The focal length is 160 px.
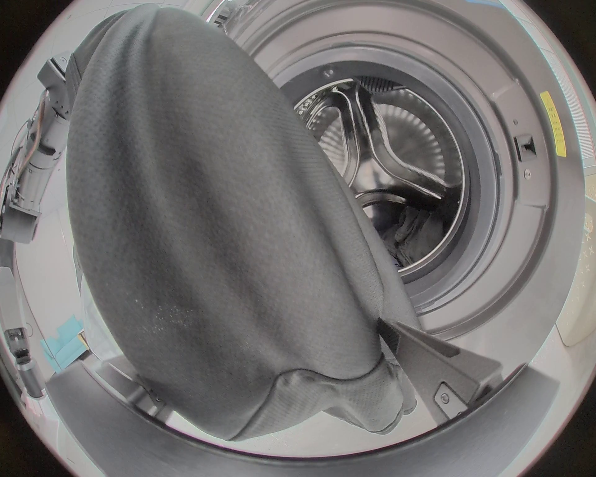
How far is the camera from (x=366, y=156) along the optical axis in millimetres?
355

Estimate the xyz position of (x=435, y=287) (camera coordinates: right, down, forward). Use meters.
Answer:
(0.150, 0.055, 0.139)

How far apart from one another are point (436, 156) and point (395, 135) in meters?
0.106

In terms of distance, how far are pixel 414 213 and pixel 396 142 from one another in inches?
7.17

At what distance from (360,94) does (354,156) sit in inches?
6.30

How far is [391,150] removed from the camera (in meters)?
0.316

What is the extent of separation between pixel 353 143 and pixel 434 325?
411 millimetres

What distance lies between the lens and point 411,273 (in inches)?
7.94

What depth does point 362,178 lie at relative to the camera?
0.386 metres

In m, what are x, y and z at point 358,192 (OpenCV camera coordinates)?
(0.165, -0.123, 0.418)

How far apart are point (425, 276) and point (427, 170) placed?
0.871ft

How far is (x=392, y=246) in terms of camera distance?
0.938 feet

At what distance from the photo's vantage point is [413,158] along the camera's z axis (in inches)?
11.63

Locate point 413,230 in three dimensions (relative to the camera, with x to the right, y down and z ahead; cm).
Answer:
(21.0, -1.2, 25.4)

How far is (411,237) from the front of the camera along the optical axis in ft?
0.836

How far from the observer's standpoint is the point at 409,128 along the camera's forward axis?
0.905ft

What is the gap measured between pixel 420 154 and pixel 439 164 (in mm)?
48

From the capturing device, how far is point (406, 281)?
20.3 cm
